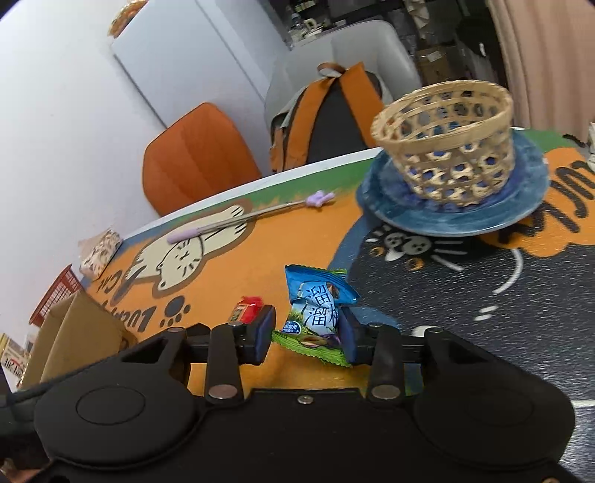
| the wicker basket seen at column 446, row 141 depth | 13 cm |
| the blue snack packet seen at column 318, row 308 to the wicker basket seen at column 446, row 141 dist | 12 cm |
| the blue snack packet seen at column 318, row 308 observed depth | 13 cm |
| 3D dist the spot at pixel column 159, row 268 to the spot at pixel column 366, row 80 | 53 cm |
